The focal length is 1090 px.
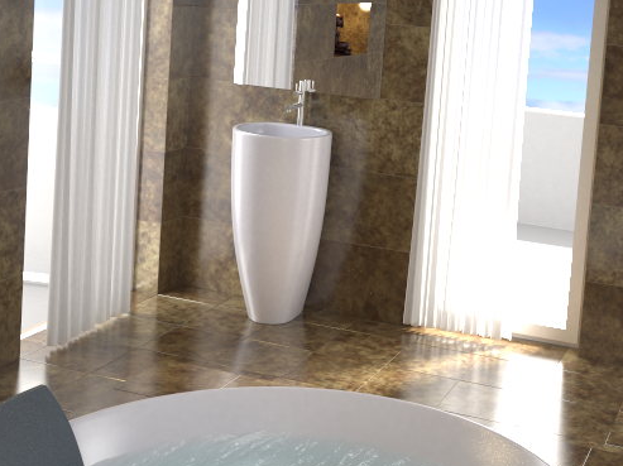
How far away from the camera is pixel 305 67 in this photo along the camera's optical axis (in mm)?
5252

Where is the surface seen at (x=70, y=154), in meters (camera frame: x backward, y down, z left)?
(-4.67, -0.34, 0.99)

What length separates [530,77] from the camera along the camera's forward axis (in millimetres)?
19830

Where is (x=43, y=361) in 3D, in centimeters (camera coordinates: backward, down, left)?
(-471, 50, 107)

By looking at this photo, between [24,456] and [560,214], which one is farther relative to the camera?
[560,214]

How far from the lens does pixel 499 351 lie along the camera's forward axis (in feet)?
16.5

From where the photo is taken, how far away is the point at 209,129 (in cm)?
555

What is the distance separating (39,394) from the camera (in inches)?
141

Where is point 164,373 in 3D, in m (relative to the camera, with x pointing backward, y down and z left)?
(-4.30, 0.51, 0.54)

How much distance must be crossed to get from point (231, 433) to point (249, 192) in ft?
4.63

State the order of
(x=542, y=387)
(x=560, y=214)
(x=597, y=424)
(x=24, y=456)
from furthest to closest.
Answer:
(x=560, y=214) → (x=542, y=387) → (x=597, y=424) → (x=24, y=456)

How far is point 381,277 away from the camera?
531 centimetres

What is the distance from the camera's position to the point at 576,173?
7.39 m

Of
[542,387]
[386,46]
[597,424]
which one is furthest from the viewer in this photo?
[386,46]

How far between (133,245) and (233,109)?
2.73 feet

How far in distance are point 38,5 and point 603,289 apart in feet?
9.96

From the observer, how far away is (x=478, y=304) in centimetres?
509

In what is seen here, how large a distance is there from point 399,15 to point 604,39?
96 cm

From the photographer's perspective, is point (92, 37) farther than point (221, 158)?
No

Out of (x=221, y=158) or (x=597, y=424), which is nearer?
(x=597, y=424)

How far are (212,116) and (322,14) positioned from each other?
2.61 feet

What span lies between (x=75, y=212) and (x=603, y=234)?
229 centimetres

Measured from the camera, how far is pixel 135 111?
5098 mm
